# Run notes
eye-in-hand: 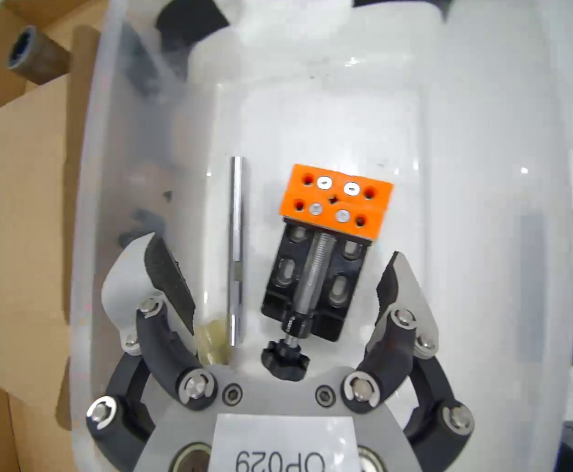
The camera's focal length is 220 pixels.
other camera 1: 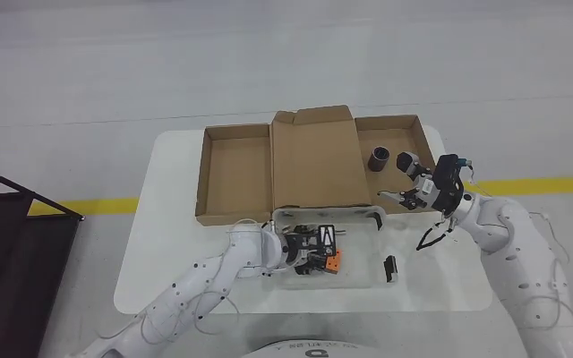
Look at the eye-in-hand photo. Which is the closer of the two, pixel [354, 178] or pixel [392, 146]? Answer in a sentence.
Depth-wise, of pixel [354, 178] and pixel [392, 146], the nearer is pixel [354, 178].
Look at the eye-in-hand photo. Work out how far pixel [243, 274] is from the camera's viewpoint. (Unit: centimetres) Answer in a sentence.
The camera is separated from pixel [243, 274] by 17.9 cm.
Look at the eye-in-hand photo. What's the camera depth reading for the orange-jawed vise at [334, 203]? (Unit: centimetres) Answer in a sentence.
Looking through the camera, the orange-jawed vise at [334, 203] is about 12.1 cm away.
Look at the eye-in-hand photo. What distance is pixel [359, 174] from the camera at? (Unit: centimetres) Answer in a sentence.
Relative to the camera, pixel [359, 174] sits at a depth of 16.9 cm.
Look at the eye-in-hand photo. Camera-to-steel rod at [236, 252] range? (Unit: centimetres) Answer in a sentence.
The camera is separated from the steel rod at [236, 252] by 17.6 cm.
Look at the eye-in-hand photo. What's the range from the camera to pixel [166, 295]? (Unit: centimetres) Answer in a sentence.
The range from the camera to pixel [166, 295] is 8.6 cm.
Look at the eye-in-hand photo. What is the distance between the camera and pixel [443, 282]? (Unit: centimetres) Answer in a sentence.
The picture puts pixel [443, 282] at a depth of 15.2 cm.
